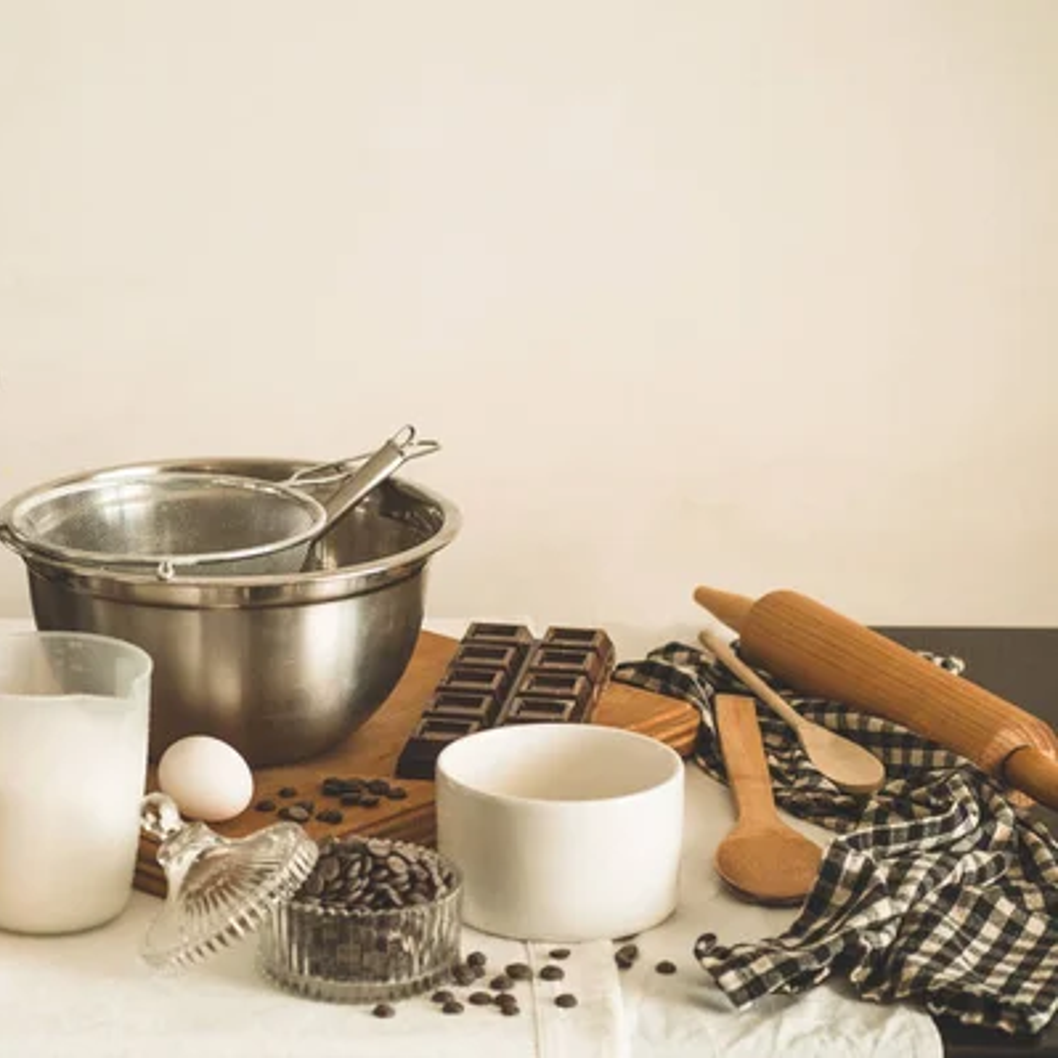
Relative to the camera, the large metal bowl @ <263, 624> sits at a depth of 1.71 meters.
The camera sees the wooden spoon @ <759, 825> at a depth of 1.70 meters.
The white ceramic jar @ <563, 831> is at a depth of 1.57 meters.
The estimated depth of the point at <70, 664> from the camera is 1.64 meters.
The z-distance from the camera to the point at <624, 876> is 1.59 meters.
As the crow flies, the wooden spoon @ <759, 825> to the large metal bowl @ <263, 624> is 0.28 meters.
